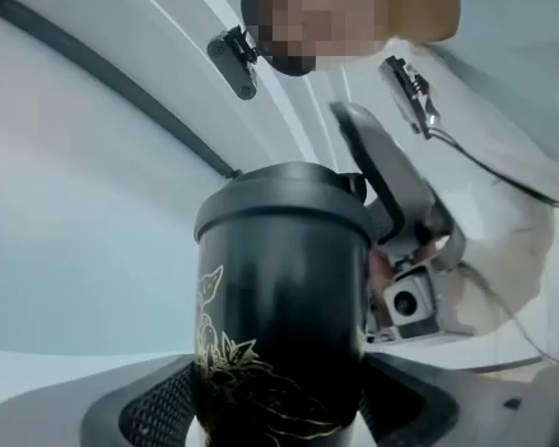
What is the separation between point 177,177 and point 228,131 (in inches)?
15.07

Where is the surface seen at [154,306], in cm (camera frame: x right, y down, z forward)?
(-55.6, 34.8, 70.5)

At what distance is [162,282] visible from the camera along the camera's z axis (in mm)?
773

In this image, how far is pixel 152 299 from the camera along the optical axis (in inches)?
27.71

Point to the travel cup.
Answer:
[279, 366]

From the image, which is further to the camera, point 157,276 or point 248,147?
point 248,147

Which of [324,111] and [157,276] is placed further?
[324,111]

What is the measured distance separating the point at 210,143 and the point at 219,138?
0.246 ft

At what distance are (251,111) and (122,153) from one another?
787 mm

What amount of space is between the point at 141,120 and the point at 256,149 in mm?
665

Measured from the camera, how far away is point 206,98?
85.0 cm

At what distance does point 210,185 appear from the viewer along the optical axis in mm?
1219

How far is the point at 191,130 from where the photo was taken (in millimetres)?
1030

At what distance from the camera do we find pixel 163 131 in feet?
3.027

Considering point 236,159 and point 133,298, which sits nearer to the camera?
point 133,298

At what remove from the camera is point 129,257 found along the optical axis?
65.4 centimetres

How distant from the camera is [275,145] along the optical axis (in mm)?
1475

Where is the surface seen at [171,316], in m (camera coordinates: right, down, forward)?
(-0.516, 0.424, 0.763)
